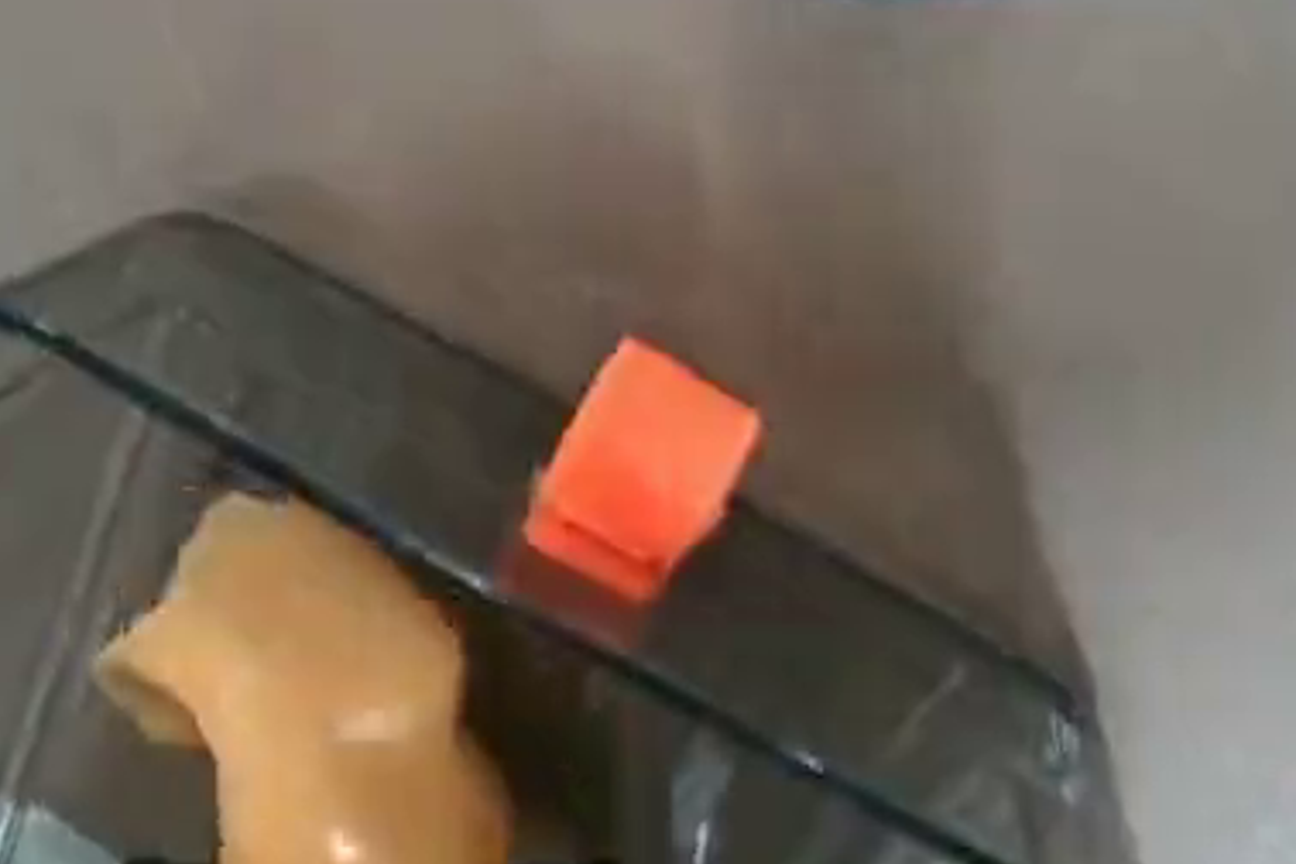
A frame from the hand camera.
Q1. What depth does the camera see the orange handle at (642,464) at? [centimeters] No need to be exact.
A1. Around 11 cm

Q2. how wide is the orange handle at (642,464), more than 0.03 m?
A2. No

